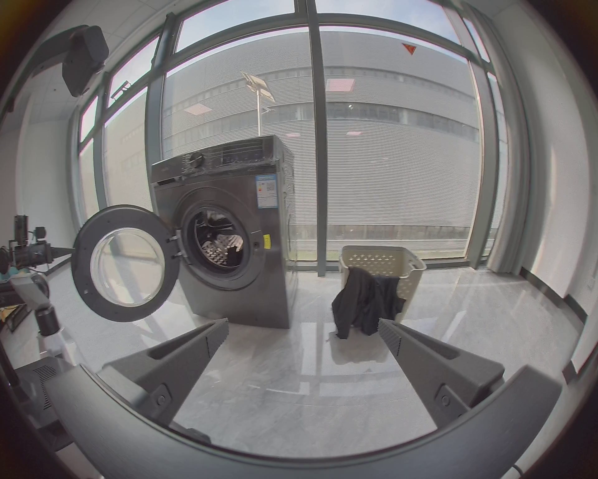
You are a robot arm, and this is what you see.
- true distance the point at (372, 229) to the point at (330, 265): 0.434m
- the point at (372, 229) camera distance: 1.200m
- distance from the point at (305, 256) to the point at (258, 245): 0.743m
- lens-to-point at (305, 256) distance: 1.305m
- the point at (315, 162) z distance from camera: 0.951m
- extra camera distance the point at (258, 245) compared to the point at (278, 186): 0.084m
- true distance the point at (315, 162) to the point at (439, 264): 1.358m
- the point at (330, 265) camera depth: 1.263m
